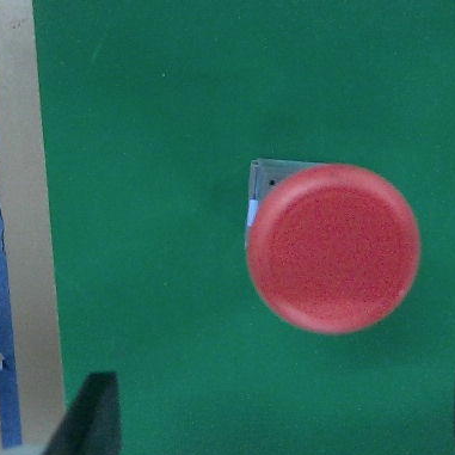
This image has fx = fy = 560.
the red button in-plane gripper correction ... right 0.4 inches, up 1.9 inches
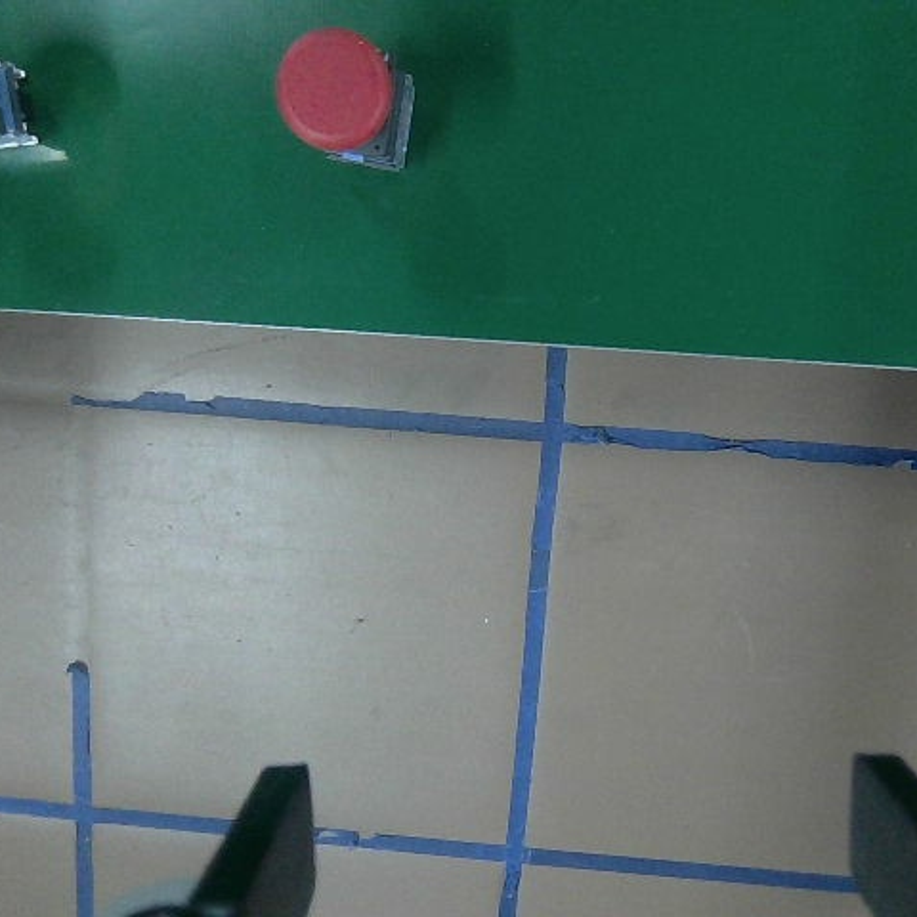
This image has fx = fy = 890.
the red button in-plane gripper correction ... left 2.8 inches, up 6.7 inches
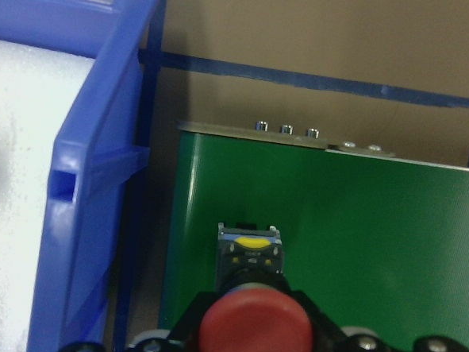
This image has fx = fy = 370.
the yellow button at <254, 243> in-plane gripper correction ... right 0.1 inches, up 1.1 inches
